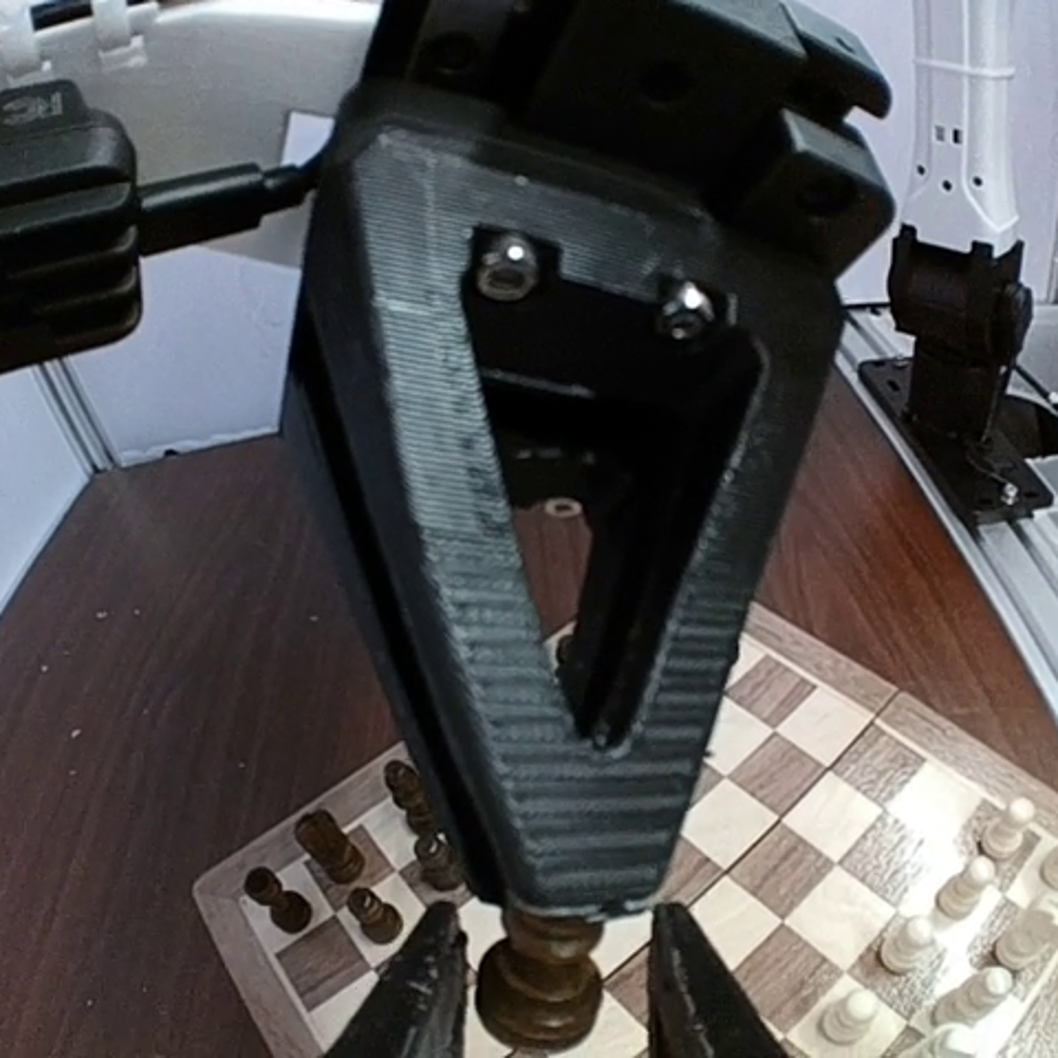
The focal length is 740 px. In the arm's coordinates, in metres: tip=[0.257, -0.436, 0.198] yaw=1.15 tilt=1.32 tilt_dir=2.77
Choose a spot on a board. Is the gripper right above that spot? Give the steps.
Board: pixel (843, 803)
Where the gripper would land: (560, 934)
Error right in the picture ~ 0.081 m
Error up in the picture ~ 0.104 m
Picture right, in the arm's axes = (cos(yaw), sin(yaw)) = (cos(1.15), sin(1.15)) = (0.408, 0.913)
Picture up, in the arm's axes = (-sin(yaw), cos(yaw)) = (-0.913, 0.408)
Move = error right * picture right + error up * picture up = 0.081 * (0.408, 0.913) + 0.104 * (-0.913, 0.408) = (-0.062, 0.116) m
New position = tip + move = (0.257, -0.436) + (-0.062, 0.116) = (0.195, -0.320) m
Distance to move = sqrt((-0.062)**2 + 0.116**2) = 0.132 m
Lined up (within 0.02 m)? 0.132 >= 0.02, so no
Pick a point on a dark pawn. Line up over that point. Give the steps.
Dark pawn: pixel (289, 909)
Where the gripper would land: (560, 934)
Error right in the picture ~ -0.134 m
Error up in the picture ~ 0.069 m
Picture right, in the arm's axes = (cos(yaw), sin(yaw)) = (cos(1.15), sin(1.15)) = (0.408, 0.913)
Picture up, in the arm's axes = (-sin(yaw), cos(yaw)) = (-0.913, 0.408)
Move = error right * picture right + error up * picture up = -0.134 * (0.408, 0.913) + 0.069 * (-0.913, 0.408) = (-0.118, -0.094) m
New position = tip + move = (0.257, -0.436) + (-0.118, -0.094) = (0.139, -0.530) m
Distance to move = sqrt((-0.118)**2 + (-0.094)**2) = 0.151 m
Lined up to begin with (within 0.02 m)? 0.151 >= 0.02, so no
